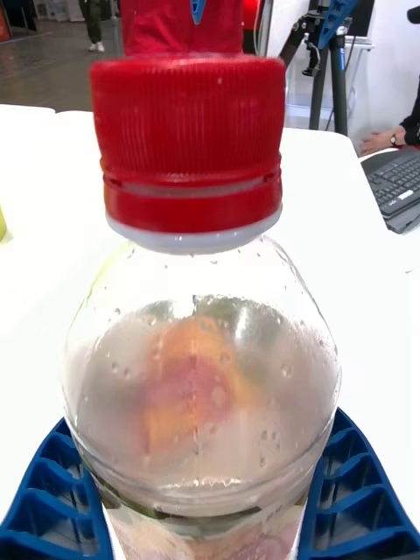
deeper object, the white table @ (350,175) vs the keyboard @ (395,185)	keyboard
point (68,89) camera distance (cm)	325.3
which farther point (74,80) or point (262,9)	point (74,80)
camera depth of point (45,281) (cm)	32.4
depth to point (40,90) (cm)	321.2
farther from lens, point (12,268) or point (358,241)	point (358,241)
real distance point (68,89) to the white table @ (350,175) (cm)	356.0
